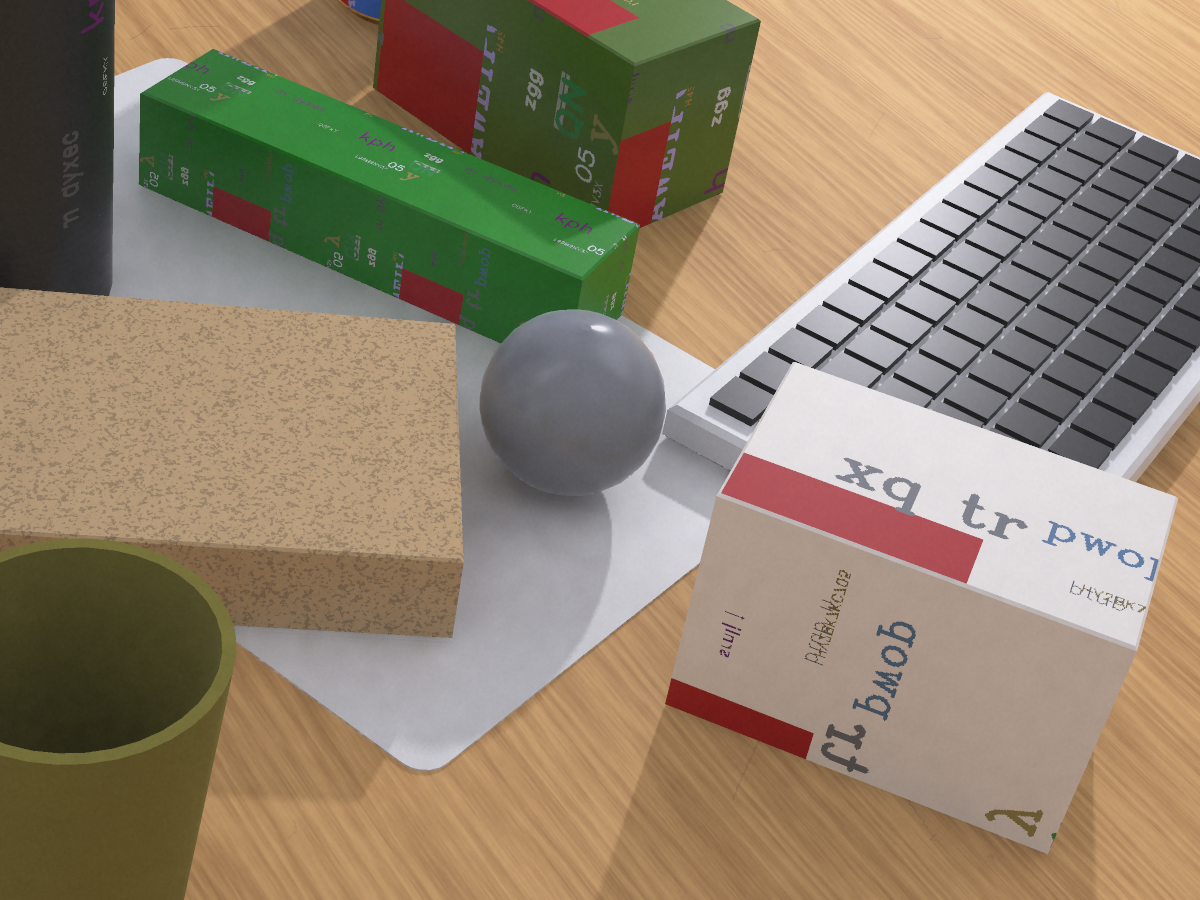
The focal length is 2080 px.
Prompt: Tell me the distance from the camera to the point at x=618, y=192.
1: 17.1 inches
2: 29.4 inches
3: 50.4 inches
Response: 2

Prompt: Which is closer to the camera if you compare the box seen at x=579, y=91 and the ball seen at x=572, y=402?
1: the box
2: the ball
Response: 2

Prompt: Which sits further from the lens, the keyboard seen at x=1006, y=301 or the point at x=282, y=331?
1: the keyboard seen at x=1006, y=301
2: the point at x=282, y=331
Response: 1

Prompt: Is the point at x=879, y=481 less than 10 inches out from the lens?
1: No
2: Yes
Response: 1

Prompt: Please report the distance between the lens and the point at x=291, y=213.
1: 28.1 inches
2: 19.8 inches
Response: 1

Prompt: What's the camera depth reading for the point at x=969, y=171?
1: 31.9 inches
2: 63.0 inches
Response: 1

